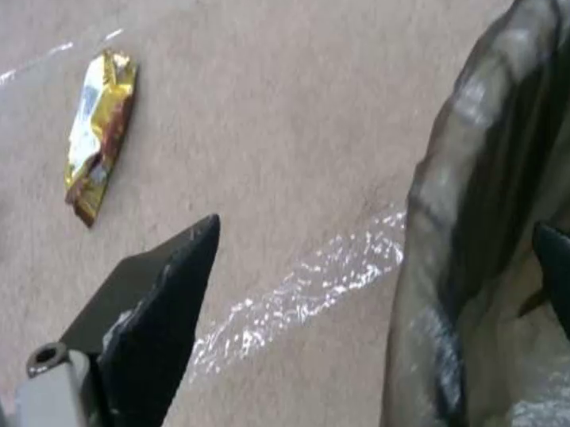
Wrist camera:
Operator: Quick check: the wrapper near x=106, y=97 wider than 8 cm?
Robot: No
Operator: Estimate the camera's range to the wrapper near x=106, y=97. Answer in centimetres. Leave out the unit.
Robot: 47.1
